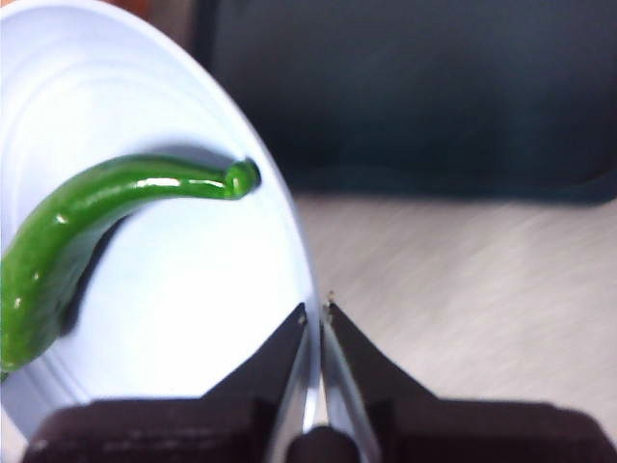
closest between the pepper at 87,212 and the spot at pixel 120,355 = The pepper at 87,212.
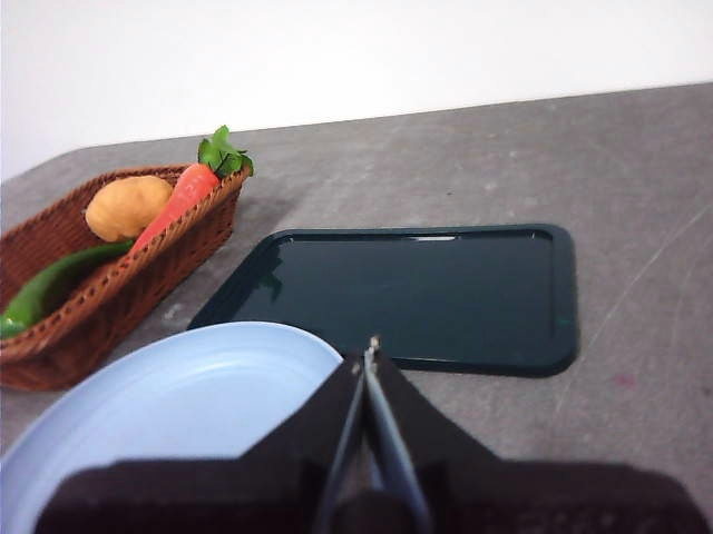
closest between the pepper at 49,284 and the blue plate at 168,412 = The blue plate.
